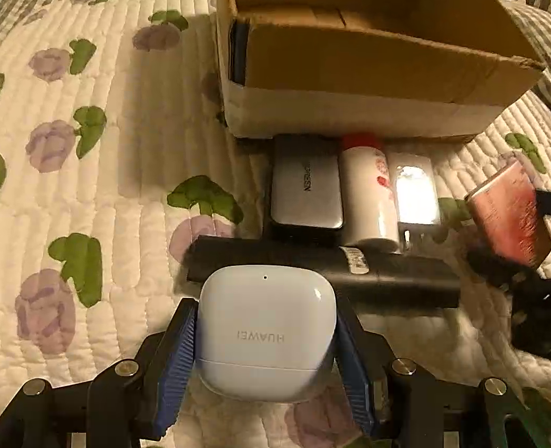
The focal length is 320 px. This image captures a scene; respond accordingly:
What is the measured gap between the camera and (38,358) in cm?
11.8

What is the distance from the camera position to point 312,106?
167 mm

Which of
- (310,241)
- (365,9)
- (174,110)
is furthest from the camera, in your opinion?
(365,9)

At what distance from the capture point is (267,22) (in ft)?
0.375

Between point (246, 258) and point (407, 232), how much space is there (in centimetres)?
11.0

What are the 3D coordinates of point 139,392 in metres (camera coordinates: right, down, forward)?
(-0.033, 0.041, 0.067)

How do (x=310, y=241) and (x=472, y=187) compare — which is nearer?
(x=310, y=241)

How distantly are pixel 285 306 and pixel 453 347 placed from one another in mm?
131

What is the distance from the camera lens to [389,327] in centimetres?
16.0

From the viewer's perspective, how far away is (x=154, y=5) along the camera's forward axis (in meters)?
0.265

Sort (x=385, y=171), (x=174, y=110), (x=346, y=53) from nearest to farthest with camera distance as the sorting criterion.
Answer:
(x=346, y=53) < (x=385, y=171) < (x=174, y=110)

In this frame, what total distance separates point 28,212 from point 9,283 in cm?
4.7

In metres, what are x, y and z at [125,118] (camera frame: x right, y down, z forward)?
(-0.105, -0.074, 0.202)

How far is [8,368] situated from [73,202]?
0.105m

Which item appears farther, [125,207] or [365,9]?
[365,9]

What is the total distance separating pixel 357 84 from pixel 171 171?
4.76 inches

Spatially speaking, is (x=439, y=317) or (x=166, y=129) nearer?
(x=439, y=317)

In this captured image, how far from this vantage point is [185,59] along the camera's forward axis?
0.237 meters

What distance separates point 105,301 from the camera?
0.449 ft

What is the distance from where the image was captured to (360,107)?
17.2cm

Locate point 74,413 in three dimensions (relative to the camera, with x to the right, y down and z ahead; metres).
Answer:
(-0.048, 0.046, 0.057)

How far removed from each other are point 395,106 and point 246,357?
159mm

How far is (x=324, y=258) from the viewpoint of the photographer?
0.155 metres
